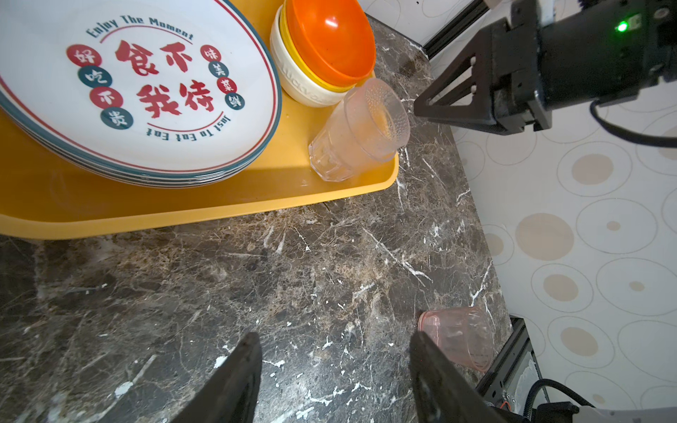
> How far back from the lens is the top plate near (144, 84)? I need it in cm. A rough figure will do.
Approximately 20 centimetres.
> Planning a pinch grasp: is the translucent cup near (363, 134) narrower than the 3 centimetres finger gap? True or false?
false
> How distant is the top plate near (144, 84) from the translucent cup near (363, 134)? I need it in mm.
Best guess: 193 millimetres.
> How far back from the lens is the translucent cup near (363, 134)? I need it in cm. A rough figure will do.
24 centimetres or so.
